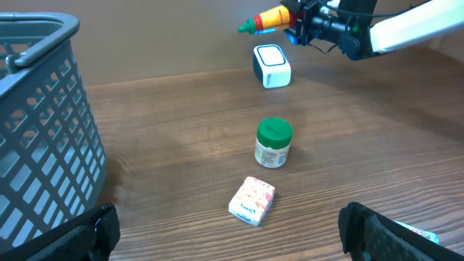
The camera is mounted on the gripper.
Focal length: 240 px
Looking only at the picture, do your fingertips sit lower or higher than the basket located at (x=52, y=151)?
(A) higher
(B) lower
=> B
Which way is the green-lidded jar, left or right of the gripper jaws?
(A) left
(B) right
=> B
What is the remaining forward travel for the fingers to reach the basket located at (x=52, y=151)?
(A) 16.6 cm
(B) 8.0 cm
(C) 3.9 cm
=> A
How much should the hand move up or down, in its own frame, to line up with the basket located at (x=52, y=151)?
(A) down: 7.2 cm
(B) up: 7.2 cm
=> A
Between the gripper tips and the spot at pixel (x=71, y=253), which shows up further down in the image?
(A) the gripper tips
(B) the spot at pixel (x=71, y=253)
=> B
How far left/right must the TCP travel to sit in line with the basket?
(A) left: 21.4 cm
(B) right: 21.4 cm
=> A
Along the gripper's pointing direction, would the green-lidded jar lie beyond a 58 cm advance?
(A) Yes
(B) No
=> B
